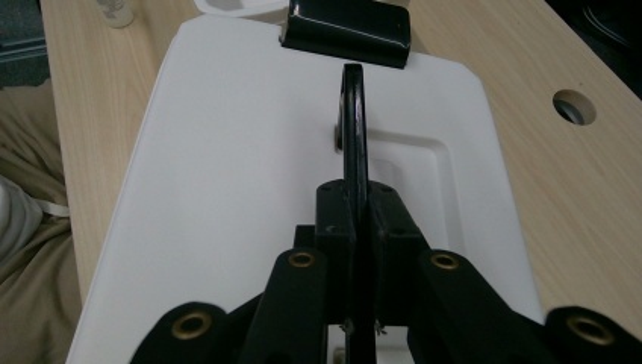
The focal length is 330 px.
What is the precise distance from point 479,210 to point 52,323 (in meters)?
0.378

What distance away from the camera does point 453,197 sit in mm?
152

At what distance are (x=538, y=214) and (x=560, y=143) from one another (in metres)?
0.094

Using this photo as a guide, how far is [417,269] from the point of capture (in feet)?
0.228

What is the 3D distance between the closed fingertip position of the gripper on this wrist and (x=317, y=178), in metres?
0.035

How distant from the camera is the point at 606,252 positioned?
0.986 feet

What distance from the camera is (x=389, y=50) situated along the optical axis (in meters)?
0.174

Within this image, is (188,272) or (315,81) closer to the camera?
(188,272)

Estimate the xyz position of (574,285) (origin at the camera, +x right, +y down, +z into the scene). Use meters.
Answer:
(0.223, 0.091, 0.286)

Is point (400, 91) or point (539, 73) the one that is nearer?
point (400, 91)

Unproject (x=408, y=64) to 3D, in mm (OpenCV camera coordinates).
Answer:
(48, -65, 181)

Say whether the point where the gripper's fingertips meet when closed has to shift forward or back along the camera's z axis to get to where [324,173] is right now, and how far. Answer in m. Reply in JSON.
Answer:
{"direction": "forward", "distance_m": 0.034}

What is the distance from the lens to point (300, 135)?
155 mm

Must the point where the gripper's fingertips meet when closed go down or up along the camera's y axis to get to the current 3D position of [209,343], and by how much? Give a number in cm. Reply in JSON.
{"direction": "down", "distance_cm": 1.9}

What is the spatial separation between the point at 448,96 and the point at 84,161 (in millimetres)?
312

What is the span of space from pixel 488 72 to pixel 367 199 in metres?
0.363

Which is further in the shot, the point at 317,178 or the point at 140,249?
the point at 317,178

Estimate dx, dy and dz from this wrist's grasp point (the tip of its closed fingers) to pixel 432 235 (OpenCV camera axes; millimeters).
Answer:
(40, 17, 31)

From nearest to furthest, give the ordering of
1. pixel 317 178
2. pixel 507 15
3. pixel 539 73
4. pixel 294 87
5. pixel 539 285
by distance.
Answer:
pixel 317 178 → pixel 294 87 → pixel 539 285 → pixel 539 73 → pixel 507 15

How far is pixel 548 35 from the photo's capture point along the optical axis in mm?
414

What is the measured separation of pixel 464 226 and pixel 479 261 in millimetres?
16

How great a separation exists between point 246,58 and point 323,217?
0.387 ft

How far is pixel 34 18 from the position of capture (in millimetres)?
1162

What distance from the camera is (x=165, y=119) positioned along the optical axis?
0.455 feet

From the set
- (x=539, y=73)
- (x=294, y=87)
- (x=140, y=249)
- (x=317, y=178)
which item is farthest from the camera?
(x=539, y=73)

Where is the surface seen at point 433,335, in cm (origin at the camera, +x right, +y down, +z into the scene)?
(2.2, 3.0, 6.5)

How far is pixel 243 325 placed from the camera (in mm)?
62
